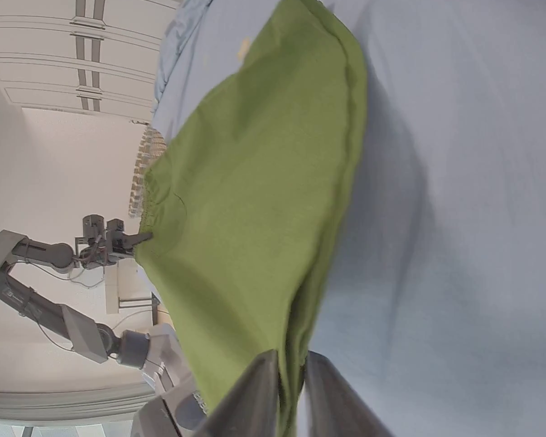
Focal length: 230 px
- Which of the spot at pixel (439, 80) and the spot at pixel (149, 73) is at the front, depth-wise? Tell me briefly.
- Looks like the spot at pixel (439, 80).
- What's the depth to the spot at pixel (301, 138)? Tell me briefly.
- 14.7 cm from the camera.
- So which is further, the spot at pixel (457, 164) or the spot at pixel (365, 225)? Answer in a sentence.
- The spot at pixel (365, 225) lies farther out.
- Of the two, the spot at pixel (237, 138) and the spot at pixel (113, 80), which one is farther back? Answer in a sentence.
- That would be the spot at pixel (113, 80).
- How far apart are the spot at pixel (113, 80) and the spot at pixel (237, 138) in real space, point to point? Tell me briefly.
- Best guess: 218.0 cm.
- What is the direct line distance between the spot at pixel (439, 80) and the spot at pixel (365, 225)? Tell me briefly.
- 8.3 cm
